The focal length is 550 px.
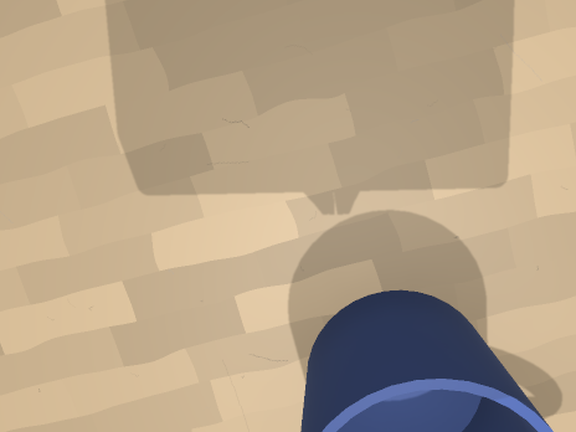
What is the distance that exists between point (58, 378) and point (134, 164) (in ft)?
0.323

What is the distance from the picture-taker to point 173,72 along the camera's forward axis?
0.713 feet

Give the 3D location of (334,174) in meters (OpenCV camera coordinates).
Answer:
(0.018, -0.016, 0.218)

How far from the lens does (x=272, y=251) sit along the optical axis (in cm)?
22.4

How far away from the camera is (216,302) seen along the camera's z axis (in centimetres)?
22.8

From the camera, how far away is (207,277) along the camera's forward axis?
227mm

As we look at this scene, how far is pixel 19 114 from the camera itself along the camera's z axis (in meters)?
0.224

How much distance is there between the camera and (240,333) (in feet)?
0.753

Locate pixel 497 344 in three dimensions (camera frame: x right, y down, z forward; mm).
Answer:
(87, 53, 222)

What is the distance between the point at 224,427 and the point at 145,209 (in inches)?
3.91

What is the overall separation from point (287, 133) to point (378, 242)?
0.185 ft

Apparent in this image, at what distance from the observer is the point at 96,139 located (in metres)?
0.223

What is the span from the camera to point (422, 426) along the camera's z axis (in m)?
0.225

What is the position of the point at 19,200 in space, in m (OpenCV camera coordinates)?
(-0.108, -0.006, 0.229)

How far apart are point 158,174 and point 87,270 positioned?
0.050 meters

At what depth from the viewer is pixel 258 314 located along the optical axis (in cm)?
22.8
